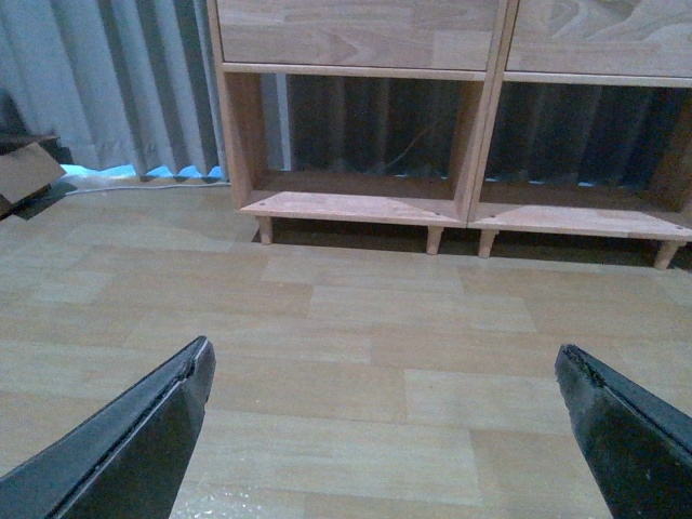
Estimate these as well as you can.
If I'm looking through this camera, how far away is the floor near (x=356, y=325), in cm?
Around 91.4cm.
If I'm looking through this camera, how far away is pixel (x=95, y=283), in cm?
Around 101.1cm.
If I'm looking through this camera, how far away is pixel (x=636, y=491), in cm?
Around 7.7cm.
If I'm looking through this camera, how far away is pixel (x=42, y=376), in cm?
Around 77.0cm.
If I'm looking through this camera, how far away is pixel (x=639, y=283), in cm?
Around 105.9cm.
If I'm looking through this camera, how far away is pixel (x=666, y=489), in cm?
Around 7.1cm.
